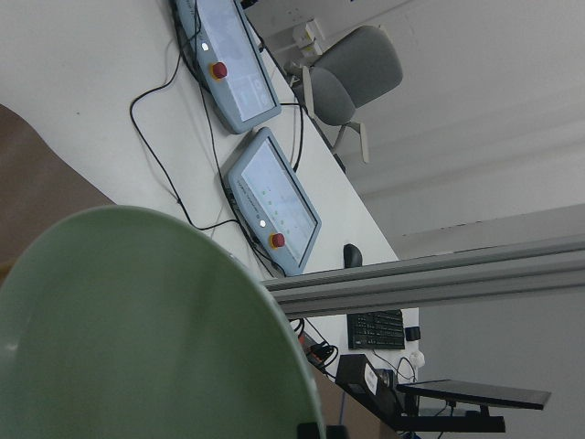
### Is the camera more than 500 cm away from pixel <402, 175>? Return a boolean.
False

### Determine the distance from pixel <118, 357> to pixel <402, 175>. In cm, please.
Roughly 253.4 cm

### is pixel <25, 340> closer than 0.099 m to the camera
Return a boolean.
False

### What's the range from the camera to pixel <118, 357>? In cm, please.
Roughly 21.2 cm

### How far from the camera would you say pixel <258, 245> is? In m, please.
Roughly 0.880 m

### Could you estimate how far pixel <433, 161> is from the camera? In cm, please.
Roughly 249.7 cm

